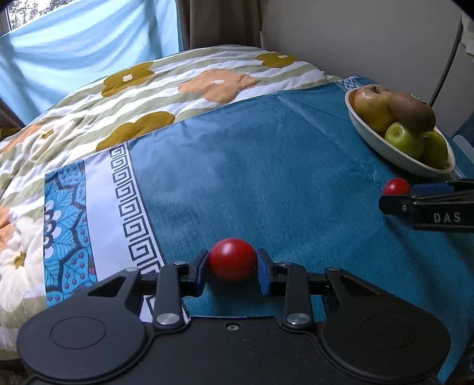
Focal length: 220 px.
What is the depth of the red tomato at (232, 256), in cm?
14.5
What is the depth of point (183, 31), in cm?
104.7
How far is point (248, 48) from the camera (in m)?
1.046
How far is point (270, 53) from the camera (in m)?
0.940
